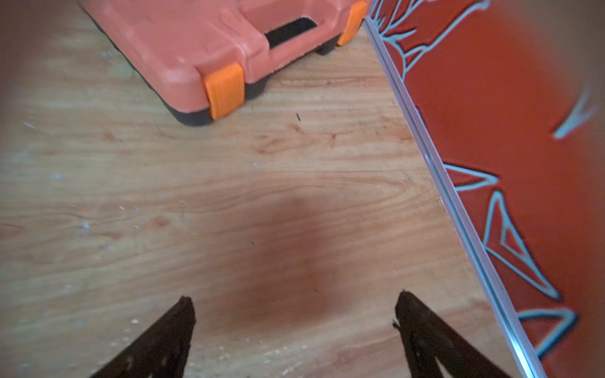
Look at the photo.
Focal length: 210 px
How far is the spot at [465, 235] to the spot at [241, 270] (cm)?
Best guess: 26.5 centimetres.
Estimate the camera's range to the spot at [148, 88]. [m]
0.198 metres from the camera.
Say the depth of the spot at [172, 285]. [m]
Maybe 0.144 metres.
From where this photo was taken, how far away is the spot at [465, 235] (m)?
I'd estimate 0.256 metres.
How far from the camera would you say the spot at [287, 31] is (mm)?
The camera is 236 millimetres from the spot at [287, 31].
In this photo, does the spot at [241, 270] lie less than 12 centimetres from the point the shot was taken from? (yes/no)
no
